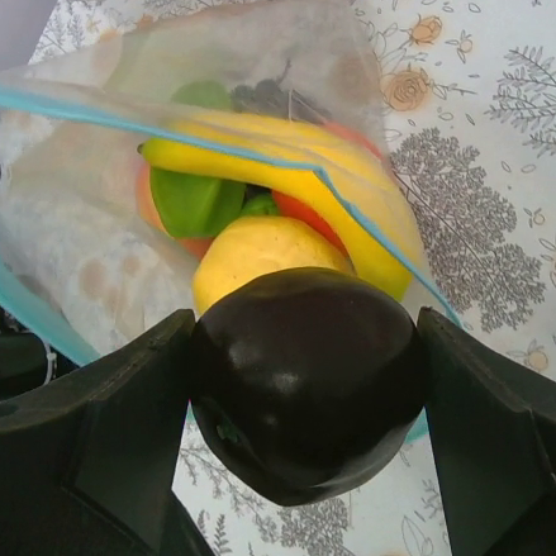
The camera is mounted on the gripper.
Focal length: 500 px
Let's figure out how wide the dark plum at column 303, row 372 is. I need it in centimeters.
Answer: I'd say 5.9 cm.
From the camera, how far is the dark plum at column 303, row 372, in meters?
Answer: It's roughly 0.110 m from the lens.
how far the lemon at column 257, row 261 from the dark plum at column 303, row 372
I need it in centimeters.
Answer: The distance is about 11.6 cm.
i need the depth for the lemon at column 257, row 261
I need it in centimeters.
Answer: Somewhere near 22.1 cm.
